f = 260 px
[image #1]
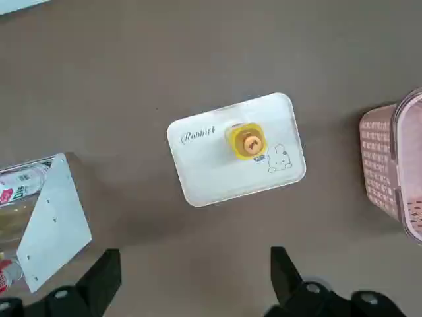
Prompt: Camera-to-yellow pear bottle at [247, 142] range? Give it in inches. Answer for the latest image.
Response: 16.1 in

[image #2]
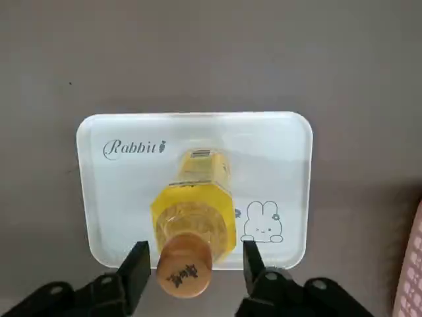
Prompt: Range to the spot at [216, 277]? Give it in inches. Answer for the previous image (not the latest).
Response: 26.4 in

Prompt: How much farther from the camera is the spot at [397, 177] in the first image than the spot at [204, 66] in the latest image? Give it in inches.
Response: 5.8 in

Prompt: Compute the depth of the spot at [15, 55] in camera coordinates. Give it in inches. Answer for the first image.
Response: 24.0 in

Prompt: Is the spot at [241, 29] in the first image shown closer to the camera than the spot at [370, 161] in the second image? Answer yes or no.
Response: no

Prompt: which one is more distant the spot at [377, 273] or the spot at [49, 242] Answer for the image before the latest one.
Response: the spot at [377, 273]

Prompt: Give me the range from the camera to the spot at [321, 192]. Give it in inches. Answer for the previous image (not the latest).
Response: 24.9 in

